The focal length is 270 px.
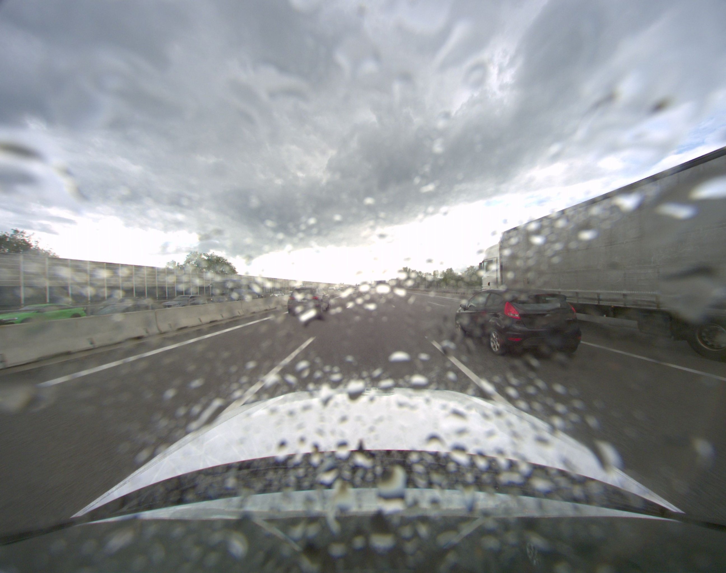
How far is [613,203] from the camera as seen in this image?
7.27 m

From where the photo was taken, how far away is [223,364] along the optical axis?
17.8 ft

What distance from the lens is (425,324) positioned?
34.8 feet

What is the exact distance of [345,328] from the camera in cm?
996

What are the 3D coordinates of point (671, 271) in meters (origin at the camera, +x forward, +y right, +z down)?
(5.86, 6.54, -0.29)

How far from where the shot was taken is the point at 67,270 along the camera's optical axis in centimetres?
3007

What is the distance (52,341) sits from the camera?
6126 millimetres

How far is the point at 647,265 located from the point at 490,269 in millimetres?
8434

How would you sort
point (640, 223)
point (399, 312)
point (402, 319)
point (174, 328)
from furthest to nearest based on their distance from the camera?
1. point (399, 312)
2. point (402, 319)
3. point (174, 328)
4. point (640, 223)

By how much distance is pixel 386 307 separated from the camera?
19.7 m

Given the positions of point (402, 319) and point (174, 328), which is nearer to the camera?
point (174, 328)

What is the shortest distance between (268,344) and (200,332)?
4.01 meters

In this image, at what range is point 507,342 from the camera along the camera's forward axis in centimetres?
555

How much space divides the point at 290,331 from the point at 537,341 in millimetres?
7579

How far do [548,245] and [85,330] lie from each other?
14.3 meters

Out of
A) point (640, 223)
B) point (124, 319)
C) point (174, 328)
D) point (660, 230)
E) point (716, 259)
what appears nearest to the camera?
point (716, 259)

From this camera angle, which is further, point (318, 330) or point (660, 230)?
point (318, 330)

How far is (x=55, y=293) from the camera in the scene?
28.9m

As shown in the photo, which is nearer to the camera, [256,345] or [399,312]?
[256,345]

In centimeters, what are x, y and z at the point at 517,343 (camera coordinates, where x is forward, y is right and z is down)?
(511, 281, 109)

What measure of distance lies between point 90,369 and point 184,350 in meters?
1.69

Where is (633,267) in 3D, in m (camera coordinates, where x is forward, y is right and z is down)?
(6.64, 6.49, -0.41)

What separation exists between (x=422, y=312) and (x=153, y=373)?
12429 mm
